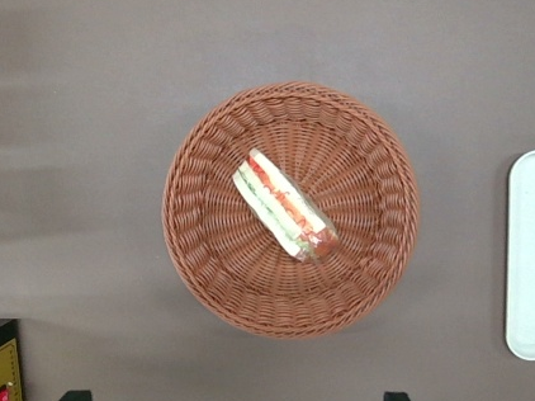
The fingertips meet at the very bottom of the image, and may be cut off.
The approach depth from the fingertips to the sandwich is about 362 mm.
For the fingers to point right at the sandwich, the wrist-cam view says move up.
In this image, the depth of the basket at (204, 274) is roughly 603 mm.
To reach the sandwich, the hand has to go right.
Measured sideways from the fingers, the position of the basket is 76 mm to the left.
